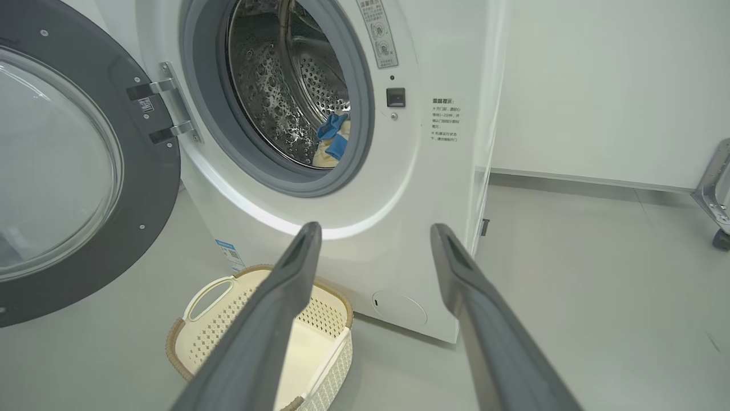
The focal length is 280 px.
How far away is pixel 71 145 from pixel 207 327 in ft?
1.230

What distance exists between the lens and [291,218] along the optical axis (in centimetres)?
53.5

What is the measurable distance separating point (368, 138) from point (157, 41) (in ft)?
1.182

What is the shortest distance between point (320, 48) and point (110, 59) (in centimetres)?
42.4

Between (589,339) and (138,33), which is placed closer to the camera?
(138,33)

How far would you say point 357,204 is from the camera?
44.2 cm

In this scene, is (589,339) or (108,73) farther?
(589,339)

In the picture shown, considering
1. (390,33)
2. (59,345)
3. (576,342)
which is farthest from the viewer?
(59,345)

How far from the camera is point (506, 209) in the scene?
2.899ft

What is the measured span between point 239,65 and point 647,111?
1.008 metres

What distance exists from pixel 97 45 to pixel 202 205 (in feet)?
1.066

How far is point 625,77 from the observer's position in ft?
2.242

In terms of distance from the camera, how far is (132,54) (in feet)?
1.393

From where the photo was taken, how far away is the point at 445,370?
1.699 ft

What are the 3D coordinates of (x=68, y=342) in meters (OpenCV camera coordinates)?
(-0.719, 0.339, 0.651)

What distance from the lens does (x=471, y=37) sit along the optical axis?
0.251m

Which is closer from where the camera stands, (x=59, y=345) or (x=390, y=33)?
(x=390, y=33)

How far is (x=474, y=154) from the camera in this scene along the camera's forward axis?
1.023 feet

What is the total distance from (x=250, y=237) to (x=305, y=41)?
1.572 ft

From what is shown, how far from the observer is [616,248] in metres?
0.702

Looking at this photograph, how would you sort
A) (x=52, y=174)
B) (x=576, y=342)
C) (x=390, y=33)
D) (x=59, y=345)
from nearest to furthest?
(x=390, y=33) < (x=52, y=174) < (x=576, y=342) < (x=59, y=345)

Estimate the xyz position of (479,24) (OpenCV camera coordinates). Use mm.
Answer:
(105, -159, 243)

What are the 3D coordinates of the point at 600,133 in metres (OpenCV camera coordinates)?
(0.680, -0.202, 0.771)
